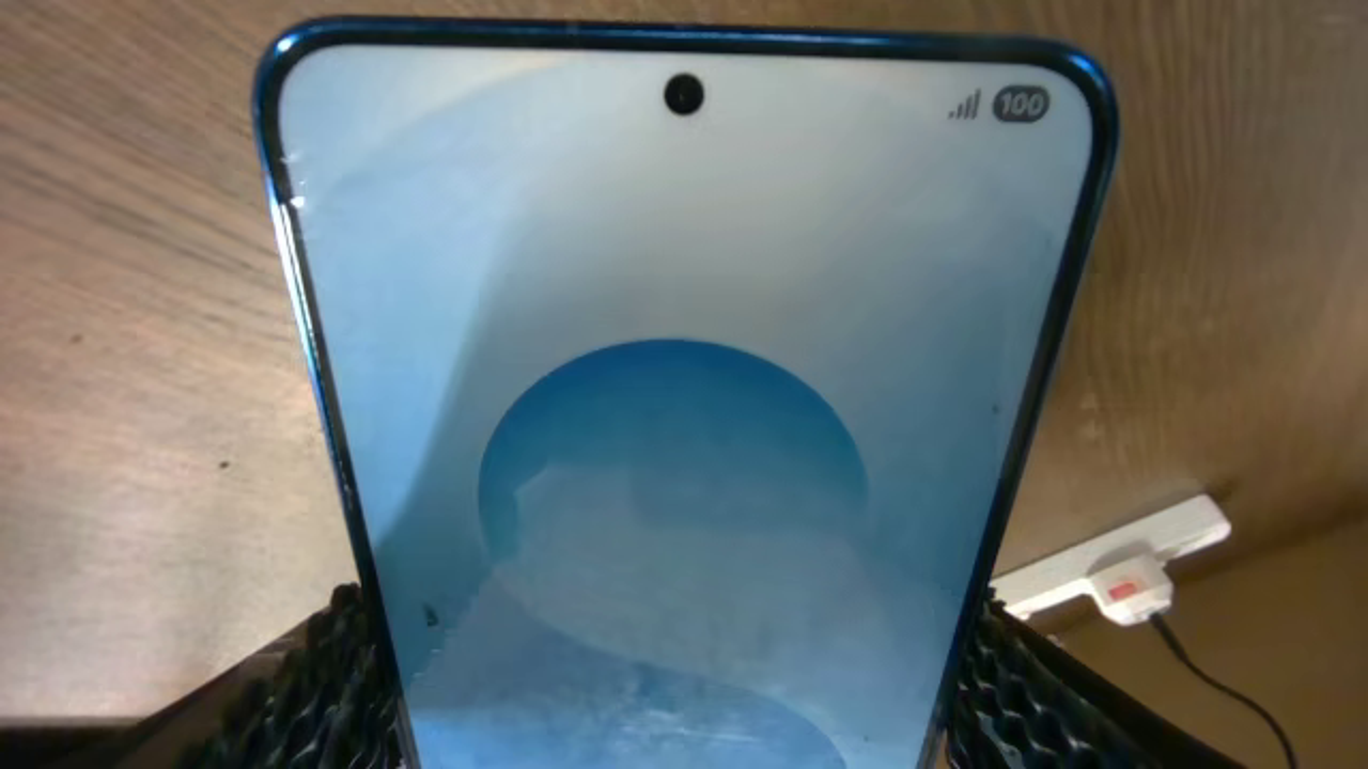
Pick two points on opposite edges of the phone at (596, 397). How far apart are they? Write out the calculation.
Physical size: about 7.5 cm
Endpoints: (316, 390), (1037, 408)
Size in the image = sqrt((1037 - 316)^2 + (408 - 390)^2) = 721 px
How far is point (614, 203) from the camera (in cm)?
6.3
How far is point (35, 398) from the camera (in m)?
0.169
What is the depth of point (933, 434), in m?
0.073
